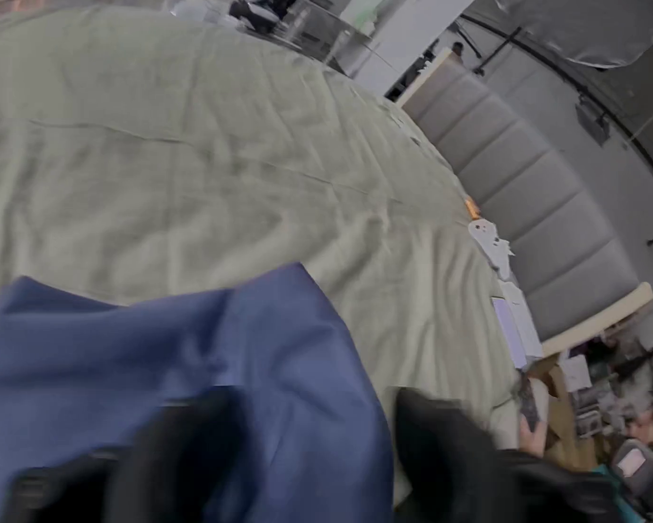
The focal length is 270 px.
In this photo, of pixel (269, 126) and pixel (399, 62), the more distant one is pixel (399, 62).
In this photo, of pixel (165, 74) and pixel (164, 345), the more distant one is pixel (165, 74).
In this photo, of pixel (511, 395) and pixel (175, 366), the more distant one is pixel (511, 395).
